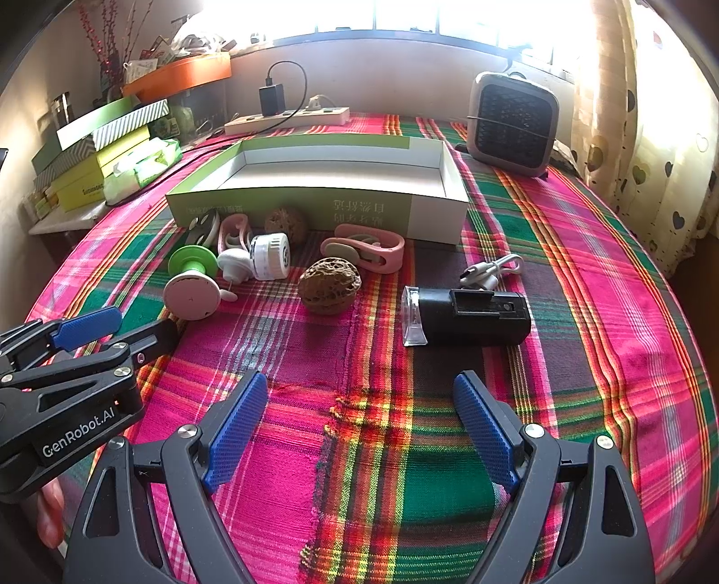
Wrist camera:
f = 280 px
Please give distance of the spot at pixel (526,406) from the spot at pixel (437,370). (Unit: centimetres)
5.0 centimetres

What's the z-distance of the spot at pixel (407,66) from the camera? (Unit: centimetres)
43.7 centimetres

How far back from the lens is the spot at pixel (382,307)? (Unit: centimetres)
14.9 centimetres

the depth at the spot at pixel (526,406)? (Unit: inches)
4.2 inches

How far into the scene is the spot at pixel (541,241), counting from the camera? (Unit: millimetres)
194 millimetres

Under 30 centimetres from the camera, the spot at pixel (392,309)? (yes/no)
Yes

